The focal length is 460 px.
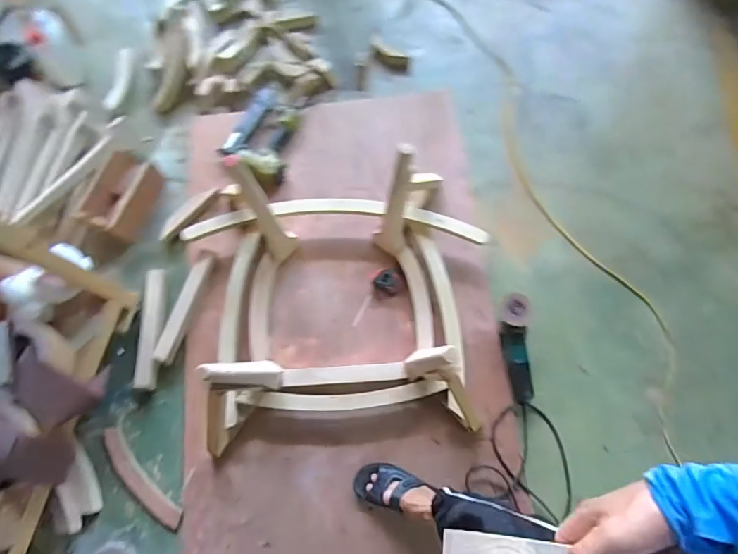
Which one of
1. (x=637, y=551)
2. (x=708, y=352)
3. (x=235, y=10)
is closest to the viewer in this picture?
(x=637, y=551)

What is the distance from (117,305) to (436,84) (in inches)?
49.71

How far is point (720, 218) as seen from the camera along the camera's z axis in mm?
1432

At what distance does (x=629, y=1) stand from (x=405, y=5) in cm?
86.4

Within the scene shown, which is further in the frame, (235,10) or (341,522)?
(235,10)

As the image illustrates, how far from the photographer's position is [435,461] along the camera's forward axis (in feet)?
4.057

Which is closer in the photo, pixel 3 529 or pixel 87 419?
pixel 3 529

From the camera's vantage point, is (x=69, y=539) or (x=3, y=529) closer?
(x=3, y=529)

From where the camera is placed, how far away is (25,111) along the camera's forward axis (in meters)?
1.490

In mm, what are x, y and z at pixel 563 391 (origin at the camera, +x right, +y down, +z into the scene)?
(561, 330, 1326)

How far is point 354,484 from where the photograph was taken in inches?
47.53

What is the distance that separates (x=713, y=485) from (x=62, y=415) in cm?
132.6

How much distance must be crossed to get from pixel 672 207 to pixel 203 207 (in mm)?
1500

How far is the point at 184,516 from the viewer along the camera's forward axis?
1.225 m

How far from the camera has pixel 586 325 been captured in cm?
139.1

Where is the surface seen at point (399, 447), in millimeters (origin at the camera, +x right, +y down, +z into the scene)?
(83, 464, 1251)

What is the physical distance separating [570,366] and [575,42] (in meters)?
1.213

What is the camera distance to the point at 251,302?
1.374 m

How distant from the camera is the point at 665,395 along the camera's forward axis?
1.305 m

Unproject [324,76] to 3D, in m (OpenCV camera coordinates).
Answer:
(-0.161, -0.720, 1.655)

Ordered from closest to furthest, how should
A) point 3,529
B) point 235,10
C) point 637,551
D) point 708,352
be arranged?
point 637,551
point 3,529
point 708,352
point 235,10

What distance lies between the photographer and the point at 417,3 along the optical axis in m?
1.796

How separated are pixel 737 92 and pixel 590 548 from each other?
1.811 meters
